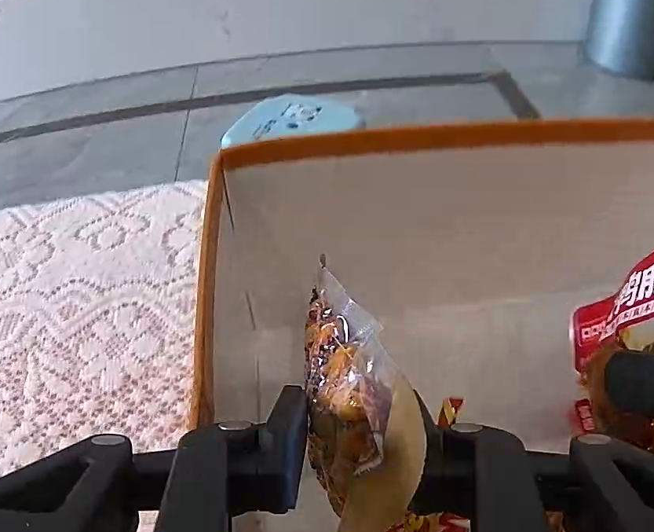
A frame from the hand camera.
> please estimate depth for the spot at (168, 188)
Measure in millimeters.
412 millimeters
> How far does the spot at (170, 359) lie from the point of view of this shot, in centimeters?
30.2 centimeters
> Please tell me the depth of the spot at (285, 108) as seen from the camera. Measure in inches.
39.6 inches
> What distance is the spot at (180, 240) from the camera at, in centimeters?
37.0 centimeters
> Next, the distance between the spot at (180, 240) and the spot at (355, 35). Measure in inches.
50.7 inches
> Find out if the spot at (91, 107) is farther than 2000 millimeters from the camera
nope
